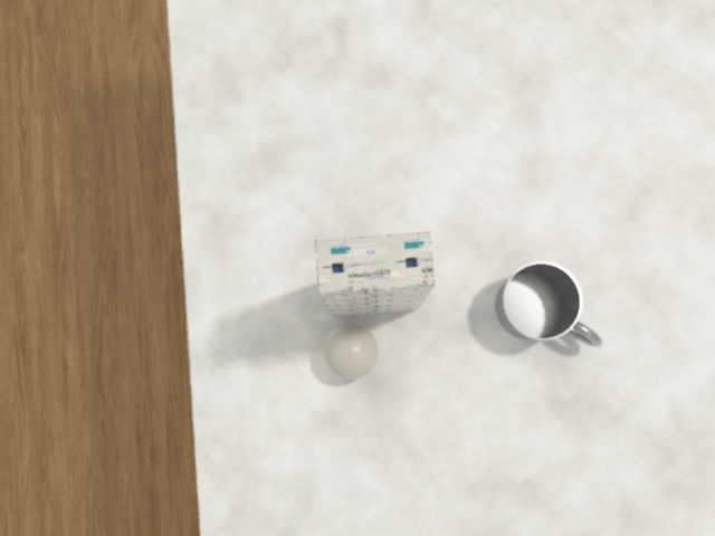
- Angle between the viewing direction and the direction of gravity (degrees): 8
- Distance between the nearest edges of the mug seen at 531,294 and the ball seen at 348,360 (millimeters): 128
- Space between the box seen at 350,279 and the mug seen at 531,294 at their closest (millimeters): 80
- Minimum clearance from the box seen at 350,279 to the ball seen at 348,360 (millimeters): 12
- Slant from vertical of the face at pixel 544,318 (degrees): 90
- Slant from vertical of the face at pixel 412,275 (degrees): 90
